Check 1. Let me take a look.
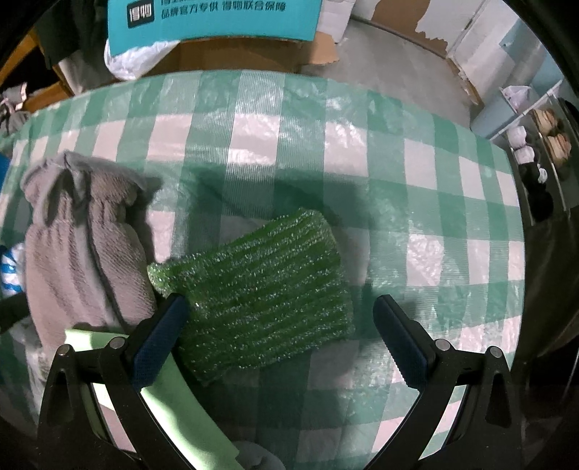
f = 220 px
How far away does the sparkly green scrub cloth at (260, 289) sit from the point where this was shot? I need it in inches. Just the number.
4.4
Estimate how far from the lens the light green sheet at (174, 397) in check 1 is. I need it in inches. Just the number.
2.9
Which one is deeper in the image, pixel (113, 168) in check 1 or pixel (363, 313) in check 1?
pixel (363, 313) in check 1
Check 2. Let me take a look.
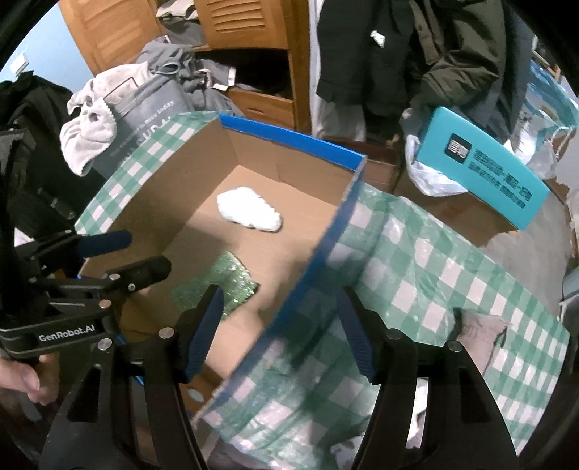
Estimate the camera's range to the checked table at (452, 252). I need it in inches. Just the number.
9.8
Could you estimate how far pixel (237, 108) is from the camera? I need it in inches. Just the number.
33.6
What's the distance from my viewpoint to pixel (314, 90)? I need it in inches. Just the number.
21.9
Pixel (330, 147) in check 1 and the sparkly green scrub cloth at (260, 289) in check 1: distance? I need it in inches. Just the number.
3.8
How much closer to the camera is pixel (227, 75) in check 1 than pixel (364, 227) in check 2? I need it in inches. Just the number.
6.4
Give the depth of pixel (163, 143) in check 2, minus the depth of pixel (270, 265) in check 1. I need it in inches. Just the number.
13.5
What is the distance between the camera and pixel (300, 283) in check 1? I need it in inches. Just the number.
4.4
